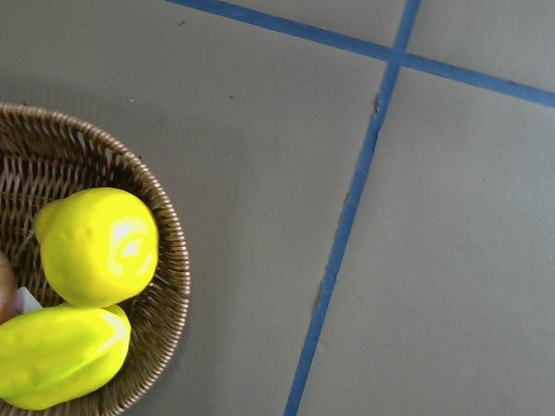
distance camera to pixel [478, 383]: 35 cm
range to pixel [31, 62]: 33 cm
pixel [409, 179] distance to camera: 34 cm
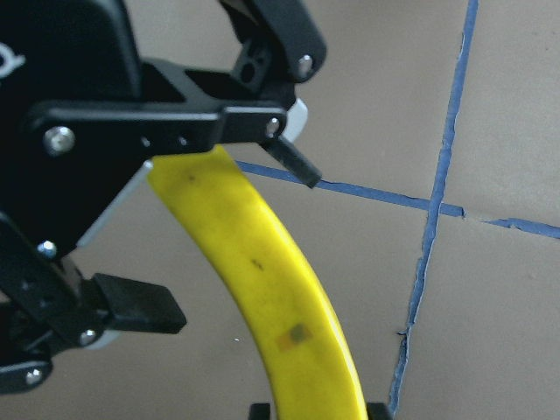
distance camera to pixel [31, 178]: 9 cm
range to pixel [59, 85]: 8 cm
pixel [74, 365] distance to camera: 35 cm
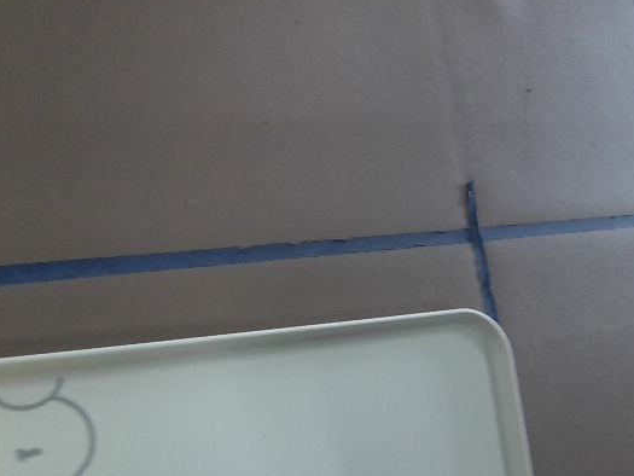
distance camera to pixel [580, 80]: 47 cm
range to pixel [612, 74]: 49 cm
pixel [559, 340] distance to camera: 40 cm
